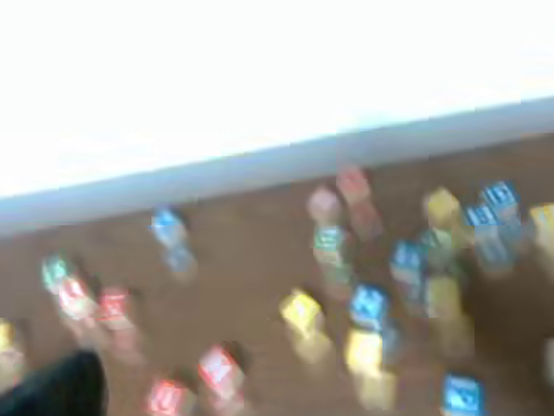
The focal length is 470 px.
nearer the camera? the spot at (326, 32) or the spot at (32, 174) spot at (326, 32)
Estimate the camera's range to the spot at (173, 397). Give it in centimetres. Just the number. 45.7
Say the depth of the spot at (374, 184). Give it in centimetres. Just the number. 58.6
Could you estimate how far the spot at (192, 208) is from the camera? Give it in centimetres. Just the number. 63.8
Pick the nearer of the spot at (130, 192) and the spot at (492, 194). spot at (492, 194)
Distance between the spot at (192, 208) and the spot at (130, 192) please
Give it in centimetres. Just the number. 10.6
